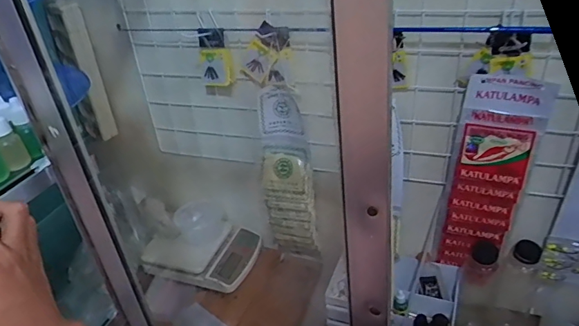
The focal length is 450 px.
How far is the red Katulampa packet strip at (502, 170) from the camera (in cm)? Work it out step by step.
Edge pixels: (502, 74), (461, 265)
Actual span ≈ 31.3 cm
Span in the image = √((502 − 461)² + (265 − 74)²) = 195 px
Distance = focal length × actual span / span in the image = 450 × 31.3 / 195 = 72.2 cm
